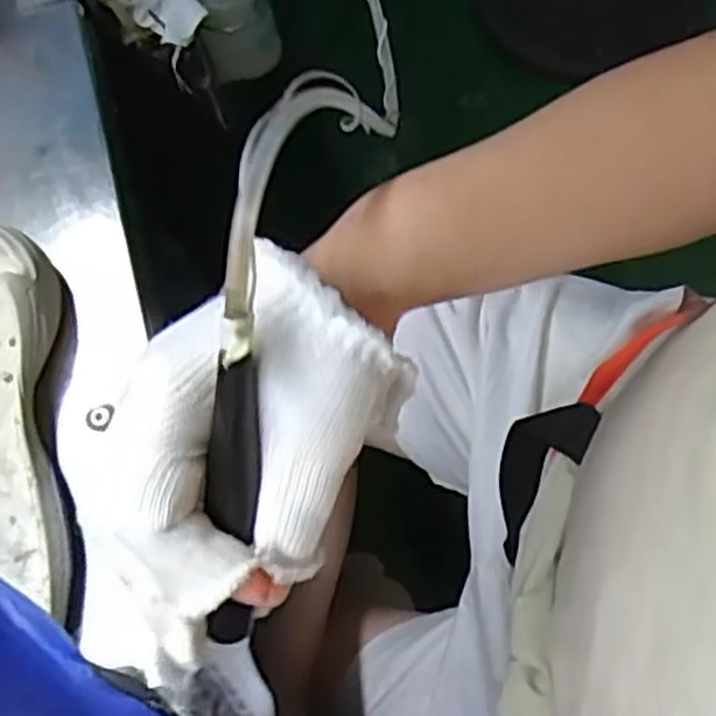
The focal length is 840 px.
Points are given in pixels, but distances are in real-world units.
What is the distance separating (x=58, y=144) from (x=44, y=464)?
0.23m

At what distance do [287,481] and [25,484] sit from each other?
28.5cm

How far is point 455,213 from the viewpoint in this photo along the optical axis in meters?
0.29

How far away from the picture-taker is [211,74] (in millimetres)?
779

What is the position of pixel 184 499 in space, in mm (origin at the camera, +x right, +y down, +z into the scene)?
(-50, 41, 258)

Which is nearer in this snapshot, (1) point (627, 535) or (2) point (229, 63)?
(1) point (627, 535)

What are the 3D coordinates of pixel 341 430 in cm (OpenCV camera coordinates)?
(-0.4, 2.2, 26.6)

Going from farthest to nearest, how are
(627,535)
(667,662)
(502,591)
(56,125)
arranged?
(56,125)
(502,591)
(627,535)
(667,662)

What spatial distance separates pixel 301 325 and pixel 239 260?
2.8 cm

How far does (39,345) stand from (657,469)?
0.38 meters

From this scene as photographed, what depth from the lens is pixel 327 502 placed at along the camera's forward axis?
271mm

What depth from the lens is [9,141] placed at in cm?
60.0

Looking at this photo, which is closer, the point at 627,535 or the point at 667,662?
the point at 667,662

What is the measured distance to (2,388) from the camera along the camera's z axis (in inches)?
20.41

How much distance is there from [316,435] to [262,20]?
23.43 inches

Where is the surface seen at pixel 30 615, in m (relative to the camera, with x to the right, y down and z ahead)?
(-0.117, 0.092, 0.326)

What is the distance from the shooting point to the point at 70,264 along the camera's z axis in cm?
57.2

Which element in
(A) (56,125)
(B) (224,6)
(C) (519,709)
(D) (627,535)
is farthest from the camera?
(B) (224,6)

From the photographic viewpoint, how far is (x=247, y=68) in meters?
0.79

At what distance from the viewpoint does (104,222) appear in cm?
57.5

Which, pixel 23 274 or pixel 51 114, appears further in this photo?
pixel 51 114

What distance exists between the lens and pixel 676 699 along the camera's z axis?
235mm

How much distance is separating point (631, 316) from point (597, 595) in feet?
0.85
